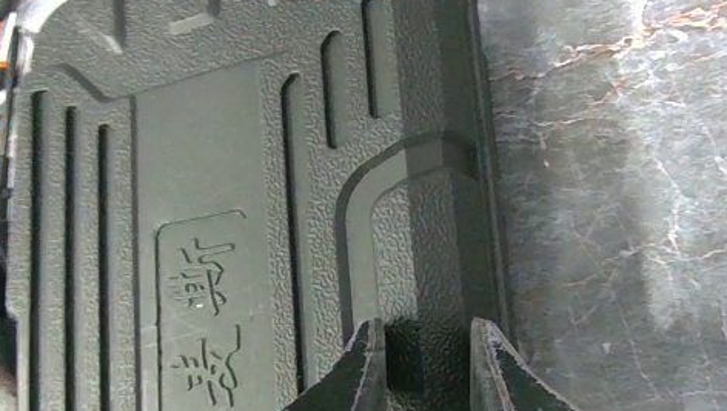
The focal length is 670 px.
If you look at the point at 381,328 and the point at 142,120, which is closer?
the point at 381,328

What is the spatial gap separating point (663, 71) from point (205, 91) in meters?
0.126

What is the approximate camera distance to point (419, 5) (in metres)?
0.161

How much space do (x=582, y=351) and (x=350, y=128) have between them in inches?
3.60

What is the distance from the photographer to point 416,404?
0.138 metres

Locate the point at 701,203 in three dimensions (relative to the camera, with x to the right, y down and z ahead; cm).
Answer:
(8.8, -0.1, 16.5)

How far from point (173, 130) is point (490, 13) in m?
0.107

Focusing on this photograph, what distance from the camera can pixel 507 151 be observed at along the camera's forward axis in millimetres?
209

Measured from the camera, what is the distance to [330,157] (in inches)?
6.39

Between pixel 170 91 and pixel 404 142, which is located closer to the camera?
pixel 404 142

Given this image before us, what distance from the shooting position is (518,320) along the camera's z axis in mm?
198

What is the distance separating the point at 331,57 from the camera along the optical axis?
169mm

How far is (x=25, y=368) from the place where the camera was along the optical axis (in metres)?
0.213

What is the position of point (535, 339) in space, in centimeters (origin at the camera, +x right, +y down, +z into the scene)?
(5.2, 4.0, 19.3)

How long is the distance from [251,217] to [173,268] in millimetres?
31

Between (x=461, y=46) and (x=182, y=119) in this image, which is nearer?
(x=461, y=46)

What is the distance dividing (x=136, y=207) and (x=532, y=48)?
128 mm

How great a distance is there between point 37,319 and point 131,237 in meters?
0.046

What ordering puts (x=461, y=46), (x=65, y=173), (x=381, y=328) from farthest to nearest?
1. (x=65, y=173)
2. (x=461, y=46)
3. (x=381, y=328)

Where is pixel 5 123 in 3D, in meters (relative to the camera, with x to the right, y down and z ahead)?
(-0.231, -0.052, 0.468)

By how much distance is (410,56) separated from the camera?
158mm

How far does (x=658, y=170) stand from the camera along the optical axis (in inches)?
6.87

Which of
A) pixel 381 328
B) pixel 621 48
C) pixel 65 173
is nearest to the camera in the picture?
pixel 381 328
